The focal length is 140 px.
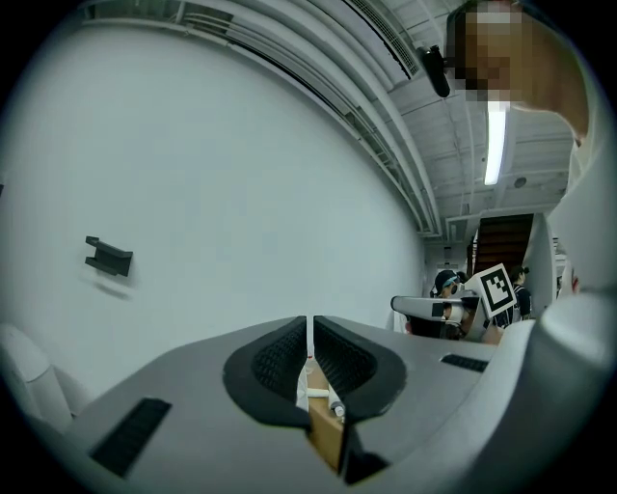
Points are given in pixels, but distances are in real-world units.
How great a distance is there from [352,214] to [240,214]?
32.50 inches

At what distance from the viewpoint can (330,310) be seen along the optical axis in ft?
2.95

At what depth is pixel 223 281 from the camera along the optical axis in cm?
53.9

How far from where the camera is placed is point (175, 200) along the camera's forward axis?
1.414 ft

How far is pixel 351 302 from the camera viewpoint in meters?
1.04

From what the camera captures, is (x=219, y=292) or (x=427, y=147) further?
(x=427, y=147)

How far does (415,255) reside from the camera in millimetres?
2284

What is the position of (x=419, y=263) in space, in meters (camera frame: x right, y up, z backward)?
(2.284, -0.339, -2.522)

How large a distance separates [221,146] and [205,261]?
0.52m

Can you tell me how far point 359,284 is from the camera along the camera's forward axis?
1.11 meters

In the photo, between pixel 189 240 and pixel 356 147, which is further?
pixel 356 147

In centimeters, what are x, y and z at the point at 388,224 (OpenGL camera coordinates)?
(92.1, 26.2, -153.1)

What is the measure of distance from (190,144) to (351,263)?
117.7 centimetres

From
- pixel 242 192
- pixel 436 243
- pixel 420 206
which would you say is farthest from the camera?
pixel 436 243

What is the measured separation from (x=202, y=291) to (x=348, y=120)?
5.649 feet

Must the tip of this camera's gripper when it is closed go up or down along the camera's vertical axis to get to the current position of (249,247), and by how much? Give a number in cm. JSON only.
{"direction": "up", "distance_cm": 5.2}

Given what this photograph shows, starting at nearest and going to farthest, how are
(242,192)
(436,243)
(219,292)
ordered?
(219,292)
(242,192)
(436,243)

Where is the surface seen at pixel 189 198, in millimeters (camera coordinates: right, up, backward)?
(-462, 192, -463)

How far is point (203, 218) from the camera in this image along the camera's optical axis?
1.642 ft

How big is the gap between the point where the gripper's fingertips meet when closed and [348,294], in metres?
1.00

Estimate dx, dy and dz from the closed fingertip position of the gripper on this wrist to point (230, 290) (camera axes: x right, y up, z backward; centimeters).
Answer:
(-32.7, -12.9, -44.5)

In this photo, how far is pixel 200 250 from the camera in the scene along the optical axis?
490 millimetres

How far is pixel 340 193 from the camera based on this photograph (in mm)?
1027

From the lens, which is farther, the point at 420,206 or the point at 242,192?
the point at 420,206

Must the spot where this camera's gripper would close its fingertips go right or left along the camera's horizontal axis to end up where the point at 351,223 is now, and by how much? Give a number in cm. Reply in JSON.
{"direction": "right", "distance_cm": 33.0}

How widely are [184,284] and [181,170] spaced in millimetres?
452

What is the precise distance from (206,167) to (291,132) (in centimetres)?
57.6
